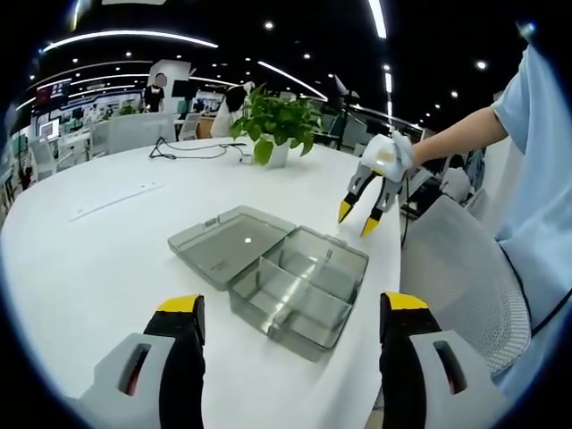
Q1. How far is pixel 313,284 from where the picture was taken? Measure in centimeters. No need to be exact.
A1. 24 cm.

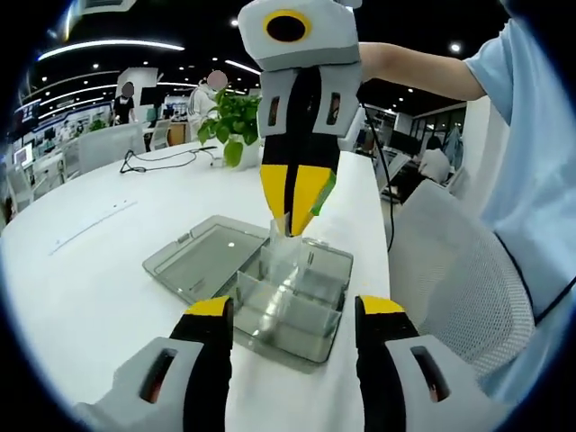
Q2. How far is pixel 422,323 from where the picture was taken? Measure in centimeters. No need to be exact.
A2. 19 cm.

